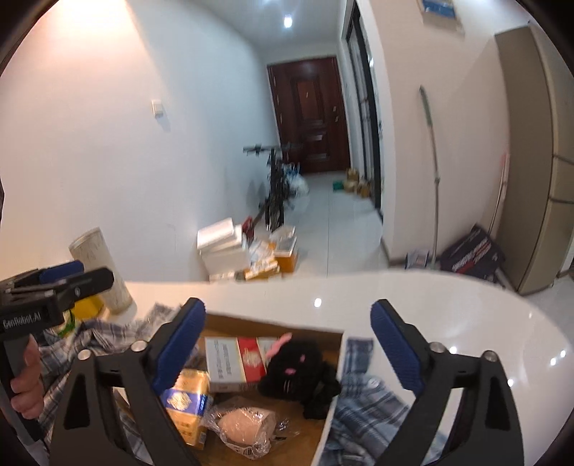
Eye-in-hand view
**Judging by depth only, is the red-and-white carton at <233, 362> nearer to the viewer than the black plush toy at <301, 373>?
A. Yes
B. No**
B

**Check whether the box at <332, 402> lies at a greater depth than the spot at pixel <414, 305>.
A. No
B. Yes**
A

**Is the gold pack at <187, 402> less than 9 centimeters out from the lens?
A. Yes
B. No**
B

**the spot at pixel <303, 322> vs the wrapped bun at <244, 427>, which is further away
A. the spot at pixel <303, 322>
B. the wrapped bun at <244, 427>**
A

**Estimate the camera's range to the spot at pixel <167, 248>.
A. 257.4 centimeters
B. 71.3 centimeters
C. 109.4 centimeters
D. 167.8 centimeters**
C

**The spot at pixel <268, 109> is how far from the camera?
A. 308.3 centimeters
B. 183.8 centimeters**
A

